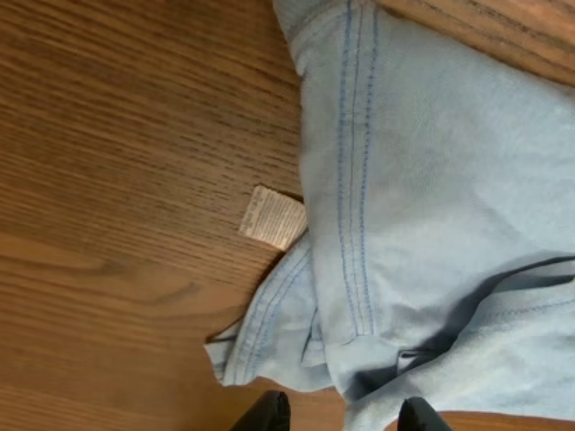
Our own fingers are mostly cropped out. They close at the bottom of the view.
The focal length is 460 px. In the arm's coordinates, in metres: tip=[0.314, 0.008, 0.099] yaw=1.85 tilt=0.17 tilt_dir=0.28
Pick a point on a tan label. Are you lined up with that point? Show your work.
Tan label: pixel (276, 223)
Going straight down, the gripper lands at: (346, 191)
Error right in the image ≈ -0.030 m
Error up in the image ≈ -0.022 m
Image right, in the arm's axes = (cos(yaw), sin(yaw)) = (cos(1.85), sin(1.85)) = (-0.276, 0.961)
Image up, in the arm's axes = (-sin(yaw), cos(yaw)) = (-0.961, -0.276)
Move = error right × image right + error up × image up = -0.030 × (-0.276, 0.961) + (-0.022) × (-0.961, -0.276) = (0.029, -0.023) m
Goal = tip + move = (0.314, 0.008) + (0.029, -0.023) = (0.343, -0.015) m
Length of the move = √(0.029² + (-0.023)²) = 0.037 m
Lined up (within 0.02 m)? 0.037 ≥ 0.02, so no
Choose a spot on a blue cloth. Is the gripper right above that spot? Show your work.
Blue cloth: pixel (536, 270)
Going straight down, the gripper lands at: (346, 191)
Error right in the image ≈ 0.083 m
Error up in the image ≈ -0.037 m
Image right, in the arm's axes = (cos(yaw), sin(yaw)) = (cos(1.85), sin(1.85)) = (-0.276, 0.961)
Image up, in the arm's axes = (-sin(yaw), cos(yaw)) = (-0.961, -0.276)
Move = error right × image right + error up × image up = 0.083 × (-0.276, 0.961) + (-0.037) × (-0.961, -0.276) = (0.013, 0.090) m
Goal = tip + move = (0.314, 0.008) + (0.013, 0.090) = (0.327, 0.098) m
Length of the move = √(0.013² + 0.090²) = 0.091 m
Lined up (within 0.02 m)? 0.091 ≥ 0.02, so no
